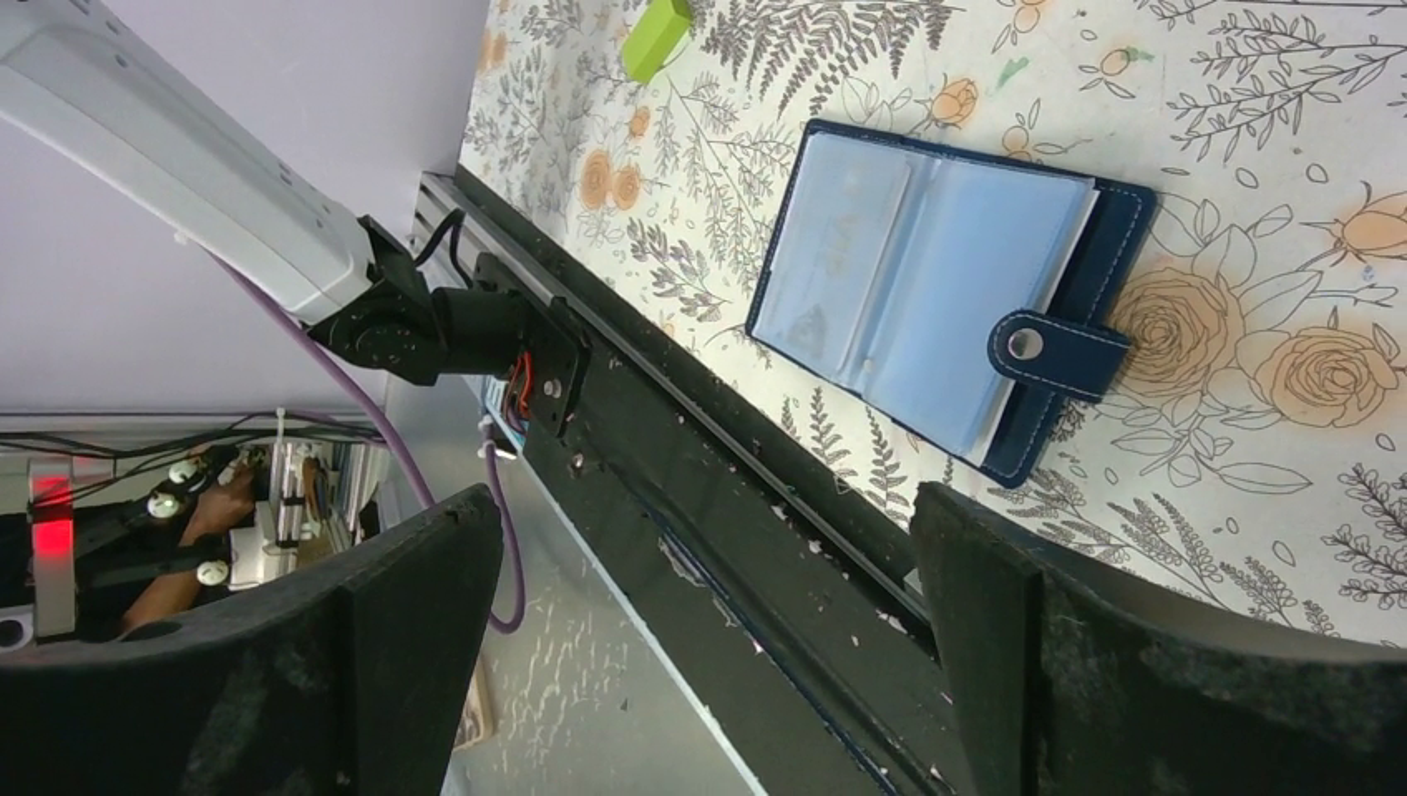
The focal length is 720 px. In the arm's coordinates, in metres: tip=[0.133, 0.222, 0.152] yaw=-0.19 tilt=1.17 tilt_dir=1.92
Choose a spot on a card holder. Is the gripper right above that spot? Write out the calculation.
Card holder: at (856, 335)
Where the gripper would land: (1051, 468)
Offset right in the image: about -0.072 m
Offset up in the image: about 0.051 m
Image right, in the arm's axes = (cos(yaw), sin(yaw)) = (cos(-0.19), sin(-0.19)) = (0.982, -0.189)
Image up, in the arm's axes = (-sin(yaw), cos(yaw)) = (0.189, 0.982)
Move = offset right * image right + offset up * image up = -0.072 * (0.982, -0.189) + 0.051 * (0.189, 0.982) = (-0.061, 0.064) m
New position = tip + move = (0.133, 0.222) + (-0.061, 0.064) = (0.072, 0.286) m
Distance to move = sqrt((-0.061)^2 + 0.064^2) = 0.088 m
Lined up (within 0.02 m)? 0.088 >= 0.02, so no
